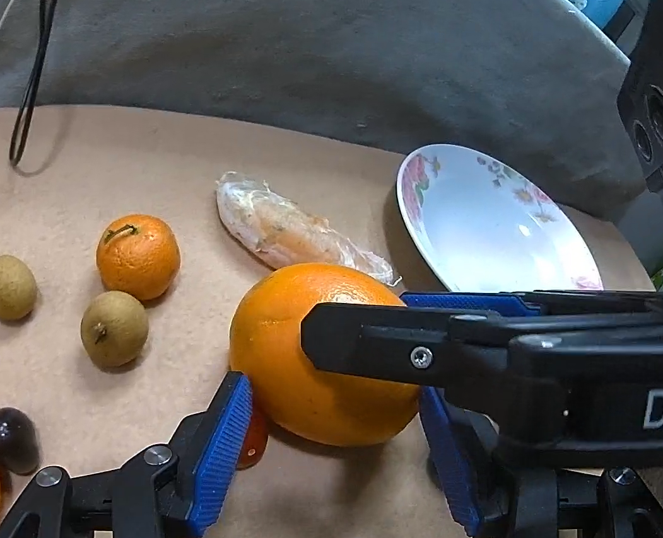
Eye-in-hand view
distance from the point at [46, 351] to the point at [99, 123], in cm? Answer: 15.5 centimeters
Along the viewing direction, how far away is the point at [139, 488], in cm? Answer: 6.3 centimeters
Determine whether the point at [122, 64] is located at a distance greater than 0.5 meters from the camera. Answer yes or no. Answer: no
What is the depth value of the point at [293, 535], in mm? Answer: 116 millimeters
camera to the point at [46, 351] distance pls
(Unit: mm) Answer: 121 millimeters
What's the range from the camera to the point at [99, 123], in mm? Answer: 204 millimeters
